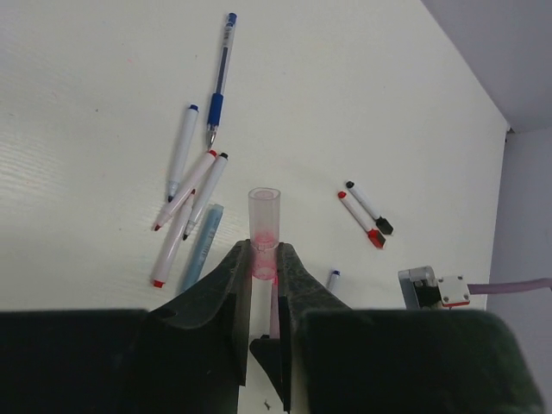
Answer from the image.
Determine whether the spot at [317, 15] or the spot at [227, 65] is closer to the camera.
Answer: the spot at [227, 65]
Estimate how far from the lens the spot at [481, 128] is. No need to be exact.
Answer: 69 centimeters
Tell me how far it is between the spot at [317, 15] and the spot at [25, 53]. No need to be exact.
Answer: 31 centimeters
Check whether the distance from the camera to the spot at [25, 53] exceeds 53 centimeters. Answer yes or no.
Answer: no
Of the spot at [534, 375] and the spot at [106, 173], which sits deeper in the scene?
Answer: the spot at [534, 375]
